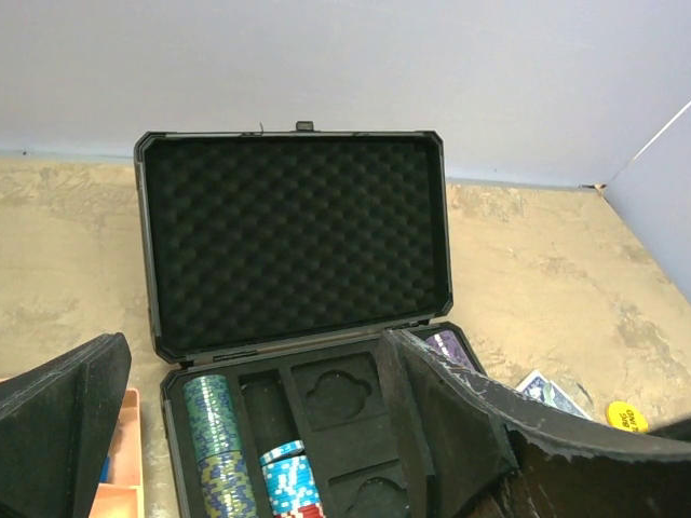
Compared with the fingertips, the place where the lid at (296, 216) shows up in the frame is higher.
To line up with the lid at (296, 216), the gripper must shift right.
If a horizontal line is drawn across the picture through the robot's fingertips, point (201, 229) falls above it.
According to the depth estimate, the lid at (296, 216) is 18.9 in from the camera.
